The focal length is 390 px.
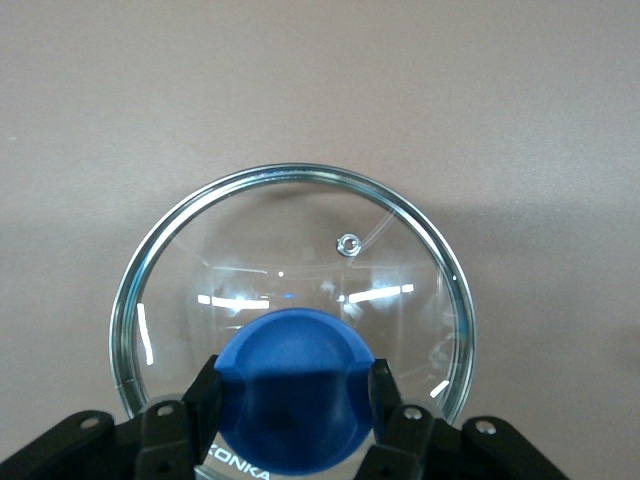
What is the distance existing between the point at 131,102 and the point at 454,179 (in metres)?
0.199

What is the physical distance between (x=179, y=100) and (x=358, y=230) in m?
0.131

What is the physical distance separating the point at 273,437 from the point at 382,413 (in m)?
0.045

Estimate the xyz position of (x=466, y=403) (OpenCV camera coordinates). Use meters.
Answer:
(0.094, 0.104, 0.253)

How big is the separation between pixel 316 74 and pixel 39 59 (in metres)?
0.161

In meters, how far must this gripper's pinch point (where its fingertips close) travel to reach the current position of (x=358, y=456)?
0.075

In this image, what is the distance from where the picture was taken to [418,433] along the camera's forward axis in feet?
0.344

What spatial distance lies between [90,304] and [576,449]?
0.331 metres

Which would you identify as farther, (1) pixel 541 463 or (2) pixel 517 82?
(2) pixel 517 82

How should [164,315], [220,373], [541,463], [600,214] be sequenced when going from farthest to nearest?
1. [600,214]
2. [164,315]
3. [220,373]
4. [541,463]

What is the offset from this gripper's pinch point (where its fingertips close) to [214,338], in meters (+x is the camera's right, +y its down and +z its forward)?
(-0.052, -0.008, 0.059)

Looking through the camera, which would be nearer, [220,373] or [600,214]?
[220,373]

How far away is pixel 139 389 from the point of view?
18.0cm

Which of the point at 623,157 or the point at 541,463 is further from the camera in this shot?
the point at 623,157

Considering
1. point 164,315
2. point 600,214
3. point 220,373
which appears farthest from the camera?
point 600,214

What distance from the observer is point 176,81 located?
0.227 metres

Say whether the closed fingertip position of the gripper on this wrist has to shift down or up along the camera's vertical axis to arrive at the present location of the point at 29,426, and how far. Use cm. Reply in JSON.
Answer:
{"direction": "down", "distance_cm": 5.3}

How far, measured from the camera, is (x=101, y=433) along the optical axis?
0.335ft

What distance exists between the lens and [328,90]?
231 millimetres

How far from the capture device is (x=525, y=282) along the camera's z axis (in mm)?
247

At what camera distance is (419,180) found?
9.37 inches

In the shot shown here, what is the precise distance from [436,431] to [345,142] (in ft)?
0.556

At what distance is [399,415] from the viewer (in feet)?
0.372

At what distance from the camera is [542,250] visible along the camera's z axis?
9.66 inches

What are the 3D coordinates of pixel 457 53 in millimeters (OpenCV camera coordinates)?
(81, -115, 232)

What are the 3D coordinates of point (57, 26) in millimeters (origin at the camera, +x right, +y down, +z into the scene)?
(-153, -125, 221)

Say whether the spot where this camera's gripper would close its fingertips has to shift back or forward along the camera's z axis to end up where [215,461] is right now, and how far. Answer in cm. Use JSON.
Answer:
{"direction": "forward", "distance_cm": 3.2}
